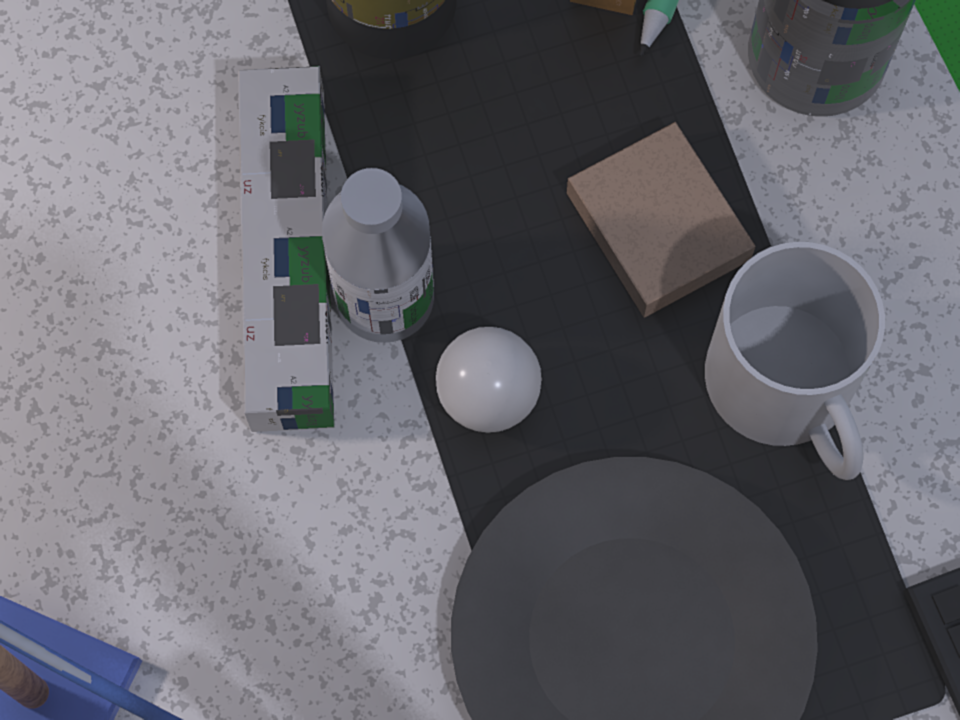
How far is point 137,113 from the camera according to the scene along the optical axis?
4.058 feet

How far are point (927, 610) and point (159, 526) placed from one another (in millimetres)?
413

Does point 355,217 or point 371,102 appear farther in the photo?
point 371,102

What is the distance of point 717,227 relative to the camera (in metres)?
1.189

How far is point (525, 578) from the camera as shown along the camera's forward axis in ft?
3.754

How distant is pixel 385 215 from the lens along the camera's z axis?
3.469 ft

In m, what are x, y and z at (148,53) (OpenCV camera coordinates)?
(-0.193, -0.178, 1.248)

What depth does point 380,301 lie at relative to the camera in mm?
1127

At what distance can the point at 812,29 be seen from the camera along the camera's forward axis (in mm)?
1134

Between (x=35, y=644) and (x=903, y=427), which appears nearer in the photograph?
(x=35, y=644)

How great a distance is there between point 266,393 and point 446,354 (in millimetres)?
98

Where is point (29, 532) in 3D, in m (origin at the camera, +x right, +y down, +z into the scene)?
(-0.244, 0.093, 1.163)

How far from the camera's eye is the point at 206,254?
1.211 m

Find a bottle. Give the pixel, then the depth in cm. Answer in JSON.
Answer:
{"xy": [379, 257], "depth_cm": 108.4}

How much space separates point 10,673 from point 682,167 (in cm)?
45.7

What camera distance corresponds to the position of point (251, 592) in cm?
115.2

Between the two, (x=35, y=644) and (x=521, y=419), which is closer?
(x=35, y=644)

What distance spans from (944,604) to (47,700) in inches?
18.60
